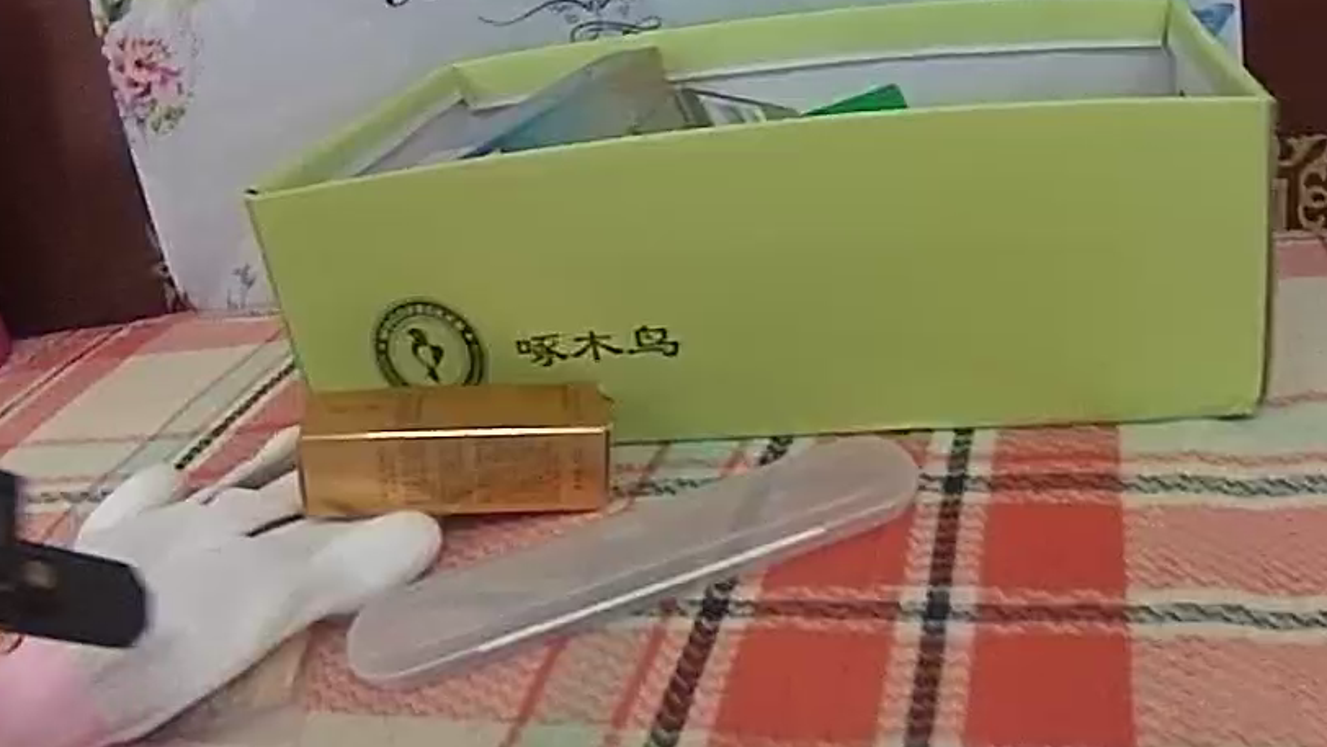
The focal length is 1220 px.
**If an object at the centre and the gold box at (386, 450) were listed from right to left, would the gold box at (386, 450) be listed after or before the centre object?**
after

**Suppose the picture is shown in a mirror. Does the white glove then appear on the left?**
no

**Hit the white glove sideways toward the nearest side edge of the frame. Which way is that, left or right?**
left

